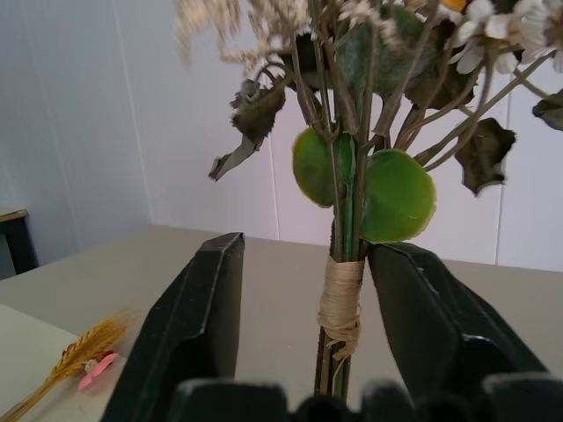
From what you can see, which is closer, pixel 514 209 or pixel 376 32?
pixel 376 32

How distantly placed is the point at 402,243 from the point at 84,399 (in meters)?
0.381

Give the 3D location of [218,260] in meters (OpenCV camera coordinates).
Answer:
(-0.013, 0.011, 0.078)

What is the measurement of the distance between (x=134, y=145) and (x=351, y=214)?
93.2 cm

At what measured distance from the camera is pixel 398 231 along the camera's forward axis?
0.312ft

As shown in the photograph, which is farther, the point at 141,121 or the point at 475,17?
the point at 141,121

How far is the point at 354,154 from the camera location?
9.6 cm

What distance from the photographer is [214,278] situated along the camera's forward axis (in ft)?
0.232

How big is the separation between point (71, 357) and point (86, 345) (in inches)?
0.74

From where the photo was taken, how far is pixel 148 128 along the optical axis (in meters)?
0.876

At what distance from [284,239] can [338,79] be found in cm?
65.7

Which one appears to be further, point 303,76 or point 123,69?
point 123,69

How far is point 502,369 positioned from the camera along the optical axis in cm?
6.2

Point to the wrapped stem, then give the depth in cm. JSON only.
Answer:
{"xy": [338, 303], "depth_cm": 10.4}

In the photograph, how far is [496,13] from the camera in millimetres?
91

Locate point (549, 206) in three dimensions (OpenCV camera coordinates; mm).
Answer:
(392, -5, 496)

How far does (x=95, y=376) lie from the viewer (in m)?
0.363

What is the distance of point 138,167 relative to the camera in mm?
935
